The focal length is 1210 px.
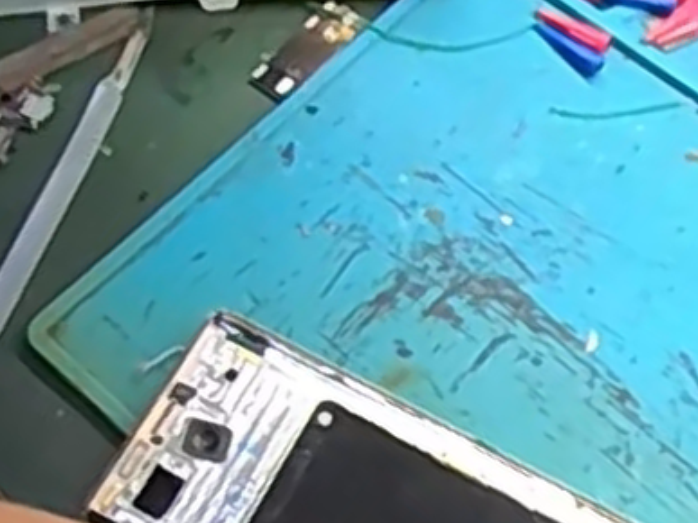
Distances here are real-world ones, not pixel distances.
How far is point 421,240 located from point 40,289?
0.115 metres

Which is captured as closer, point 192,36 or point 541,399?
point 541,399

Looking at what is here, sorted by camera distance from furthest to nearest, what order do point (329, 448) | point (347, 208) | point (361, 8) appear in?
point (361, 8)
point (347, 208)
point (329, 448)

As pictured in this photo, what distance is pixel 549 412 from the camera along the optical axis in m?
0.348

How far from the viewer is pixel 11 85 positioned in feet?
1.278

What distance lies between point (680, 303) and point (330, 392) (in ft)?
0.365

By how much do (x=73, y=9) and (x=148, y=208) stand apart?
81mm

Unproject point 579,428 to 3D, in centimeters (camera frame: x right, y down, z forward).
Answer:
(6.6, 4.8, 34.6)

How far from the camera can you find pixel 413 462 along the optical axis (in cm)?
33.0

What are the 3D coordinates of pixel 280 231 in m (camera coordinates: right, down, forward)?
(-0.021, -0.009, 0.370)

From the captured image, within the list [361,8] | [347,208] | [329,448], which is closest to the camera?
[329,448]

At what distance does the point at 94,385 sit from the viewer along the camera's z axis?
1.135 ft

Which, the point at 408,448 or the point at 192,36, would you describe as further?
the point at 192,36

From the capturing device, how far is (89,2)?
1.333 ft

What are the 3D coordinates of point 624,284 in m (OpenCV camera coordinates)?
(0.084, 0.007, 0.368)

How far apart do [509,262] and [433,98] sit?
2.50 inches

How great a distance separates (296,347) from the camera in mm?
351

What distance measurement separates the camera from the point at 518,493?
32.8 centimetres

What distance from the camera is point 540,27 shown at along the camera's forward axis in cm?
41.0

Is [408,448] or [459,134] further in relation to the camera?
[459,134]

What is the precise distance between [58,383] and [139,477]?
0.042 metres

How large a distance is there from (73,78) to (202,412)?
0.419 feet

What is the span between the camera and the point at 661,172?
15.25 inches
